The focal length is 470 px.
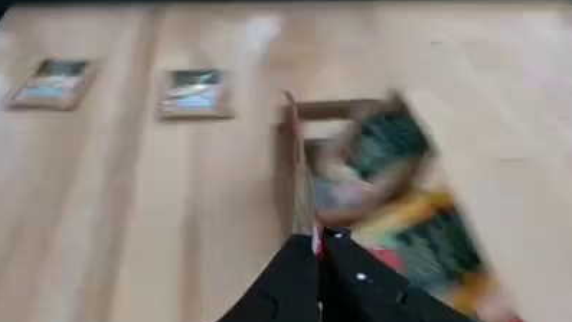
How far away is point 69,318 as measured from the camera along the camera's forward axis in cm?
25.9

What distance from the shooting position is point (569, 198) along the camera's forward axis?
0.35 meters

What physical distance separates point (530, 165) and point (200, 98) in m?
0.28

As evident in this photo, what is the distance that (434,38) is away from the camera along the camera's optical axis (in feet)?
1.74

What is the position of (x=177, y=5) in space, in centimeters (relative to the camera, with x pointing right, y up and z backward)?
(-13.2, 18.9, -56.7)

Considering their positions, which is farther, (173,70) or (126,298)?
(173,70)

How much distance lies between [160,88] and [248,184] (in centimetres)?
14.9

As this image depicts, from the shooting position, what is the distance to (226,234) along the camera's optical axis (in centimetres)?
31.0

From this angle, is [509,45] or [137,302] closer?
[137,302]

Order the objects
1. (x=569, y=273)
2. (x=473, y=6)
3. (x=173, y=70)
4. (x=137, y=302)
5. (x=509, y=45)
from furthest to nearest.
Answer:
1. (x=473, y=6)
2. (x=509, y=45)
3. (x=173, y=70)
4. (x=569, y=273)
5. (x=137, y=302)

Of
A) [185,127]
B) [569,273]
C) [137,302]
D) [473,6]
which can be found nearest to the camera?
[137,302]

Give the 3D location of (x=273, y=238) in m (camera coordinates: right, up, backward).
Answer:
(-0.009, -0.051, -0.309)

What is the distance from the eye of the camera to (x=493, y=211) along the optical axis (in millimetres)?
337

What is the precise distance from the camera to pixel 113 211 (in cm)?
31.8

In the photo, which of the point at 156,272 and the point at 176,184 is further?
the point at 176,184

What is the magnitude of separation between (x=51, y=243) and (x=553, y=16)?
2.002 feet

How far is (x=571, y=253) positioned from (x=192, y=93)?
32.1cm

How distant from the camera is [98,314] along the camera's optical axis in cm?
26.2

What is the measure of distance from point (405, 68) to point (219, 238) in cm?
27.9

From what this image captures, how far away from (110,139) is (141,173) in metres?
0.05

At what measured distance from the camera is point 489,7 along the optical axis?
0.60 m

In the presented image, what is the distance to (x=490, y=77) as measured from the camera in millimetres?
474

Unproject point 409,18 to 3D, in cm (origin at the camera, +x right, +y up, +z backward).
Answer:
(14.7, 17.0, -56.6)
